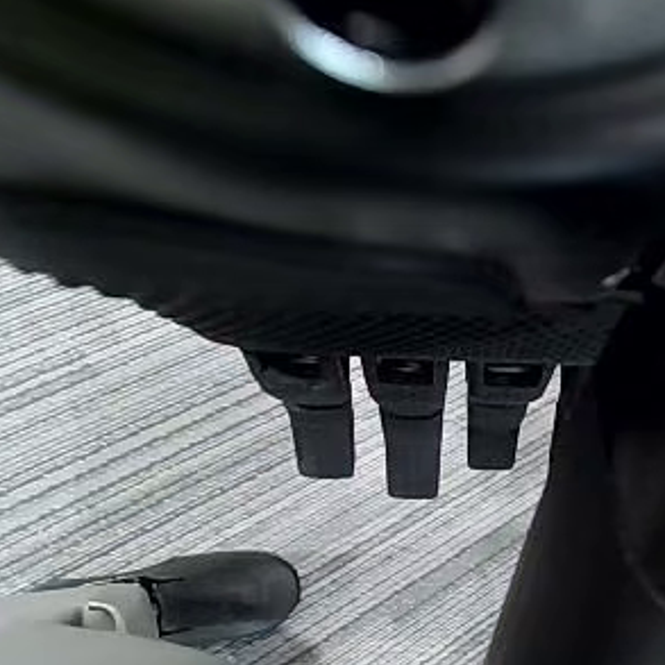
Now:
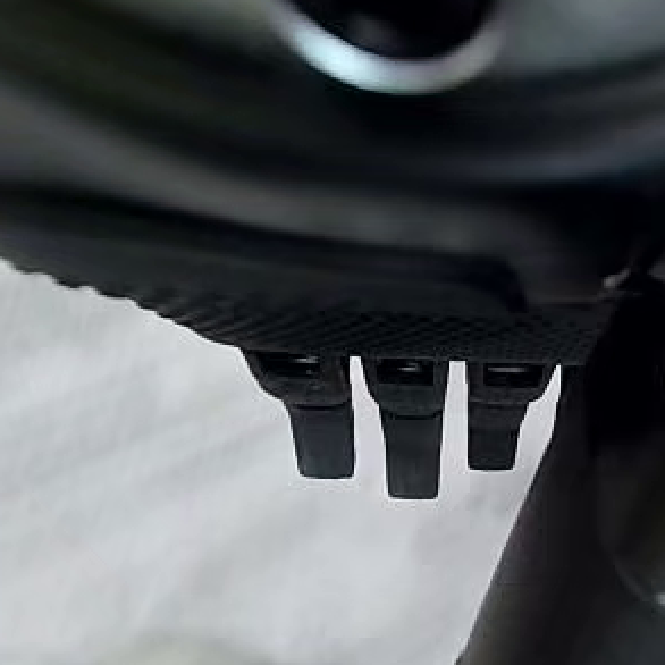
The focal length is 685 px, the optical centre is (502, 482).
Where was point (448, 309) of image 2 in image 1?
on the gripper
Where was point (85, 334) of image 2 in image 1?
out of view
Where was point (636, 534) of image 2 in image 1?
on the gripper
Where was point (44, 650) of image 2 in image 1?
out of view
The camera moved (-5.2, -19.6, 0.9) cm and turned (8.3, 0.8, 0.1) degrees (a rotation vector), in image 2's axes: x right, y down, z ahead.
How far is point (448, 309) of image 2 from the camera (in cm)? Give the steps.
In image 1: it moves with the camera, so can't triangulate
Estimated depth ≈ 6.9 cm
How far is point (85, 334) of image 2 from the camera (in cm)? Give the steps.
In image 1: out of view, so can't triangulate
Estimated depth ≈ 60.3 cm
